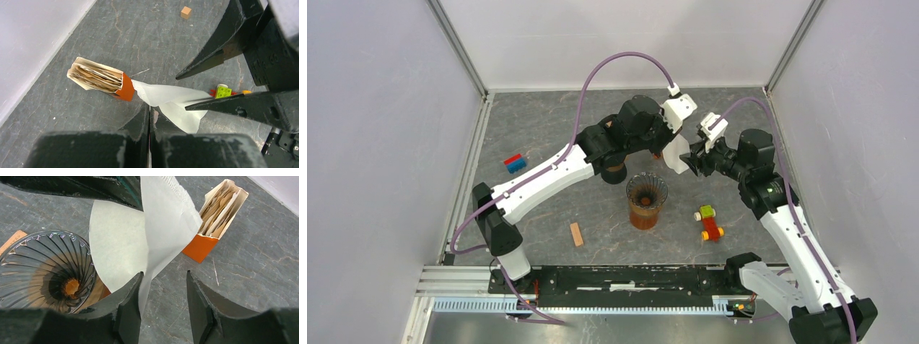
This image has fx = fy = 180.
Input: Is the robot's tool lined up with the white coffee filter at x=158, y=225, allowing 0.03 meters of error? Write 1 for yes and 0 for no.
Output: 0
